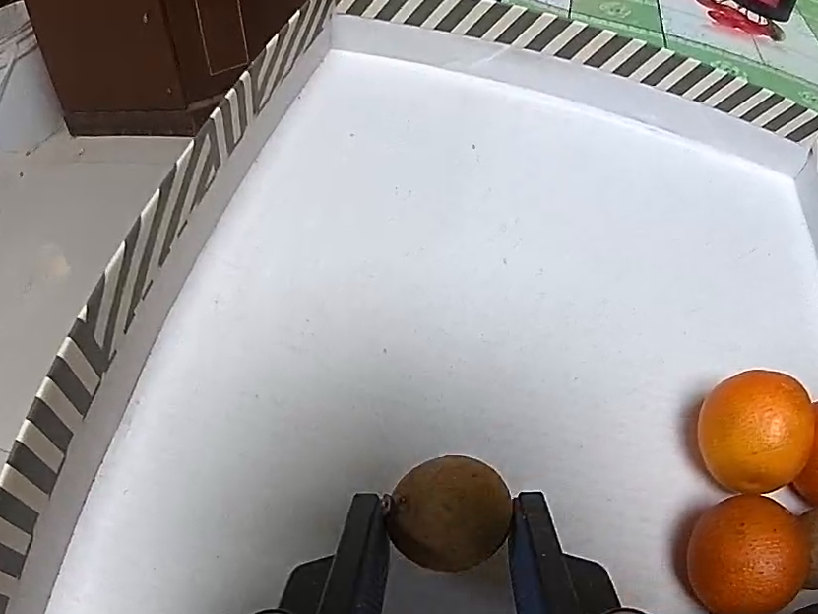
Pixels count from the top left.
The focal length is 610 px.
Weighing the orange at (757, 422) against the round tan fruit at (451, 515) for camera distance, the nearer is the round tan fruit.
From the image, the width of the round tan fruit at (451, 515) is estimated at 23mm.
